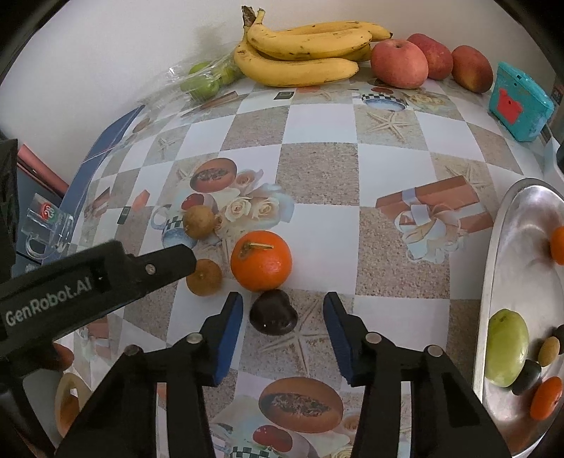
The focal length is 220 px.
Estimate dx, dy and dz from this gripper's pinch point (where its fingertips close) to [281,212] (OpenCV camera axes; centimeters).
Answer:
(-0.1, -5.8, 2.7)

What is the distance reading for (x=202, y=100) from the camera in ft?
0.874

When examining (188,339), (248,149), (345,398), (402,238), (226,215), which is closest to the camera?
(188,339)

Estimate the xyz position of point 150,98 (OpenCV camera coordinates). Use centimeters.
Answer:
(-21.5, -23.9, 24.9)

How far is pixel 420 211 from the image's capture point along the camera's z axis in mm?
129

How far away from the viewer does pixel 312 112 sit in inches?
7.35

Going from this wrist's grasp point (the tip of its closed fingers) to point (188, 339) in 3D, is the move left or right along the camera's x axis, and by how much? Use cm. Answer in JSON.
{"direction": "left", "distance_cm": 3.8}

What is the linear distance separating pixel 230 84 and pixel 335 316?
348mm

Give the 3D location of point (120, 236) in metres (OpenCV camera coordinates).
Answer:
(-0.187, -0.006, 0.201)

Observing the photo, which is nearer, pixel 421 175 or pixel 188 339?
pixel 188 339

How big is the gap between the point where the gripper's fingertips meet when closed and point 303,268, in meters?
0.025

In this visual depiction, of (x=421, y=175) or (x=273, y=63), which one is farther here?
(x=273, y=63)

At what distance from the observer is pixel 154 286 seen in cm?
9.1

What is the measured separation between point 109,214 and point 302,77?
30.5cm

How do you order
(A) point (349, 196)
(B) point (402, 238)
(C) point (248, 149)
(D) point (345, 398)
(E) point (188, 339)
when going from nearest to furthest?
(E) point (188, 339)
(D) point (345, 398)
(B) point (402, 238)
(A) point (349, 196)
(C) point (248, 149)

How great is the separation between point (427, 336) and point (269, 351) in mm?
100

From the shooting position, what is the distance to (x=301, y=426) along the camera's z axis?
3.85 inches

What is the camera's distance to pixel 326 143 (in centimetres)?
16.8

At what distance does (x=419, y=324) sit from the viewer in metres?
0.105

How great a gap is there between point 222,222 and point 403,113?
0.665ft

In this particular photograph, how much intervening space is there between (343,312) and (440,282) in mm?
74

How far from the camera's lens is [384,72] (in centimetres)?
16.7

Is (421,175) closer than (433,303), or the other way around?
(433,303)

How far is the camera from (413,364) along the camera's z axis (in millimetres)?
61

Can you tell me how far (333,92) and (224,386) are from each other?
0.293 meters

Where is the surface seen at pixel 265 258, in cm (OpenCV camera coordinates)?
(-0.8, 0.8, 11.4)

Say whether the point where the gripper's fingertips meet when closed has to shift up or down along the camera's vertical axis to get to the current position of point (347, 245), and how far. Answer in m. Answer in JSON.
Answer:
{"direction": "up", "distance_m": 0.035}
